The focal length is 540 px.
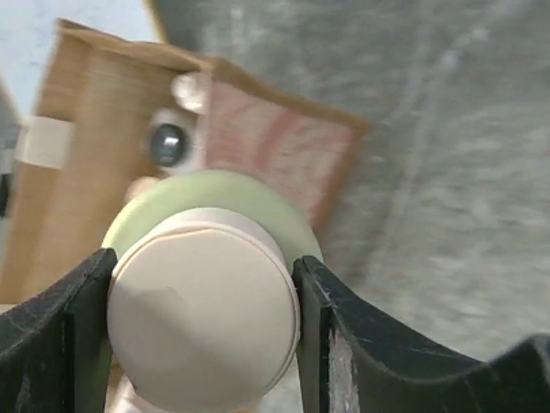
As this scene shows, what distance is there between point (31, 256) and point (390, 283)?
1.052 ft

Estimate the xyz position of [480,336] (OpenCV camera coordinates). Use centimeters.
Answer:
(17.3, 11.0, 46.9)

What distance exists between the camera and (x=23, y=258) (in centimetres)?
41.9

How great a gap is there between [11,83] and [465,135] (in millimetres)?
602

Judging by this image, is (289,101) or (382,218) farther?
(382,218)

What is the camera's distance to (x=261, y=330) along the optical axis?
0.127 metres

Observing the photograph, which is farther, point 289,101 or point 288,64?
point 288,64

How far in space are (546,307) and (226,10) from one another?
0.458 meters

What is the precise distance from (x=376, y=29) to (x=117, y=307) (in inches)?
18.87

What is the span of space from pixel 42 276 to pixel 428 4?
1.409 feet

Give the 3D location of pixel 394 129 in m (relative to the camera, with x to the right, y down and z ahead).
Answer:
(0.113, -0.073, 0.520)

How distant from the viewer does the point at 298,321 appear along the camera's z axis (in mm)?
128

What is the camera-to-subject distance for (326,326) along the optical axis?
4.07 inches

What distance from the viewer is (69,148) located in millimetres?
417

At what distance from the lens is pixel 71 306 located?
0.103m

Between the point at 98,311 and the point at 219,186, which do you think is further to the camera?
the point at 219,186

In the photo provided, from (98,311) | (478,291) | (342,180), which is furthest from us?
(342,180)

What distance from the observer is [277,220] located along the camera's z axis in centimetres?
15.3

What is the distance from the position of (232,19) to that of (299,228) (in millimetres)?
524

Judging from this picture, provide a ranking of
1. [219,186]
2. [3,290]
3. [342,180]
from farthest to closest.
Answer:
[342,180], [3,290], [219,186]

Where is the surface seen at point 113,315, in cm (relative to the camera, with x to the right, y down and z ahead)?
(-3.8, 2.6, 12.4)

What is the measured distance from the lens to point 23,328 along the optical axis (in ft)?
0.289

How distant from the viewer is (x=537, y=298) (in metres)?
0.451
